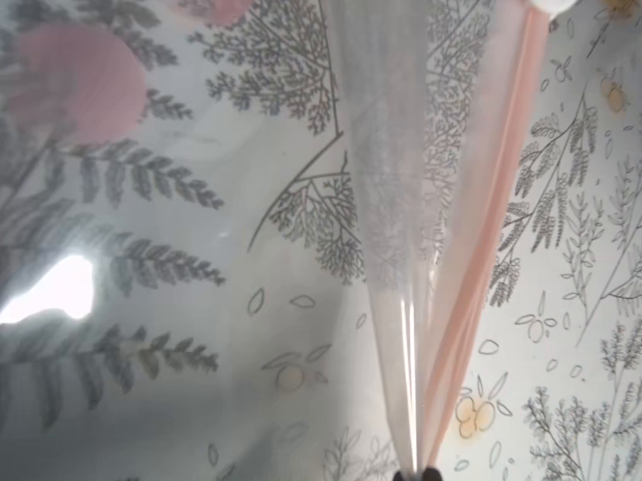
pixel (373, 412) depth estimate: 11.9 cm
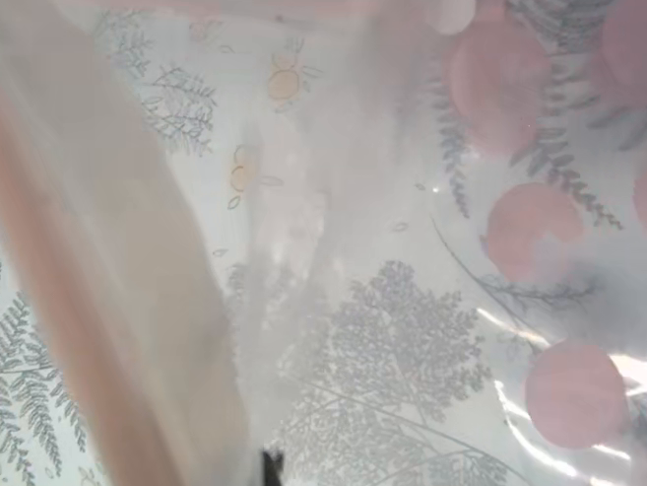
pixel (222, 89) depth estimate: 25.1 cm
